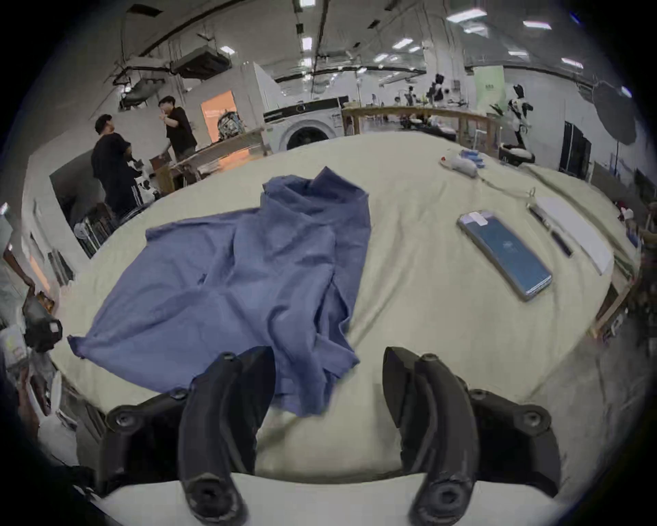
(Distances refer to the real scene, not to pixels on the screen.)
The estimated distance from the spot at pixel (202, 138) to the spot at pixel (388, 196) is 710.8 cm.
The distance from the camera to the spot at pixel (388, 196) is 32.5 cm.
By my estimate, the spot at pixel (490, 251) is 18.1 cm from the camera.
